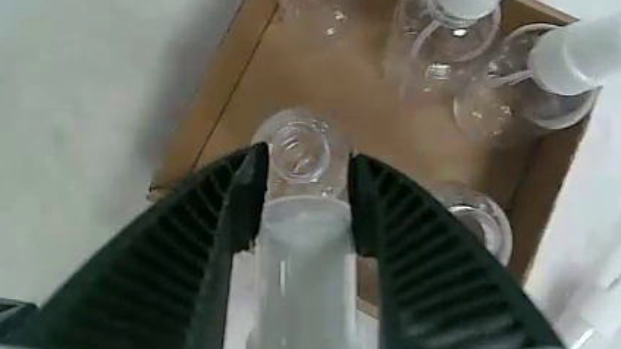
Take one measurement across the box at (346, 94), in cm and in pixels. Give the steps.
Actual span ~ 16.9 cm
Opposite edges: (220, 45), (563, 179)
Span in the image = sqrt((563 - 220)**2 + (179 - 45)**2) = 368 px
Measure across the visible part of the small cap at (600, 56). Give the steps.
Actual span ~ 2.0 cm
Opposite edges: (589, 21), (607, 77)
Span in the image = sqrt((607 - 589)**2 + (77 - 21)**2) = 59 px
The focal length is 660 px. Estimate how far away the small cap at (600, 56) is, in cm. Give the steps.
Distance = focal length * actual span / span in the image = 660 * 2.0 / 59 = 22.4 cm
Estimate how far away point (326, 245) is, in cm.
13.6
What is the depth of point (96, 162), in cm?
35.2
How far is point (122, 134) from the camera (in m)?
0.357
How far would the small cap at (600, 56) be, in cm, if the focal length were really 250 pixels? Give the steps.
Distance = focal length * actual span / span in the image = 250 * 2.0 / 59 = 8.5 cm
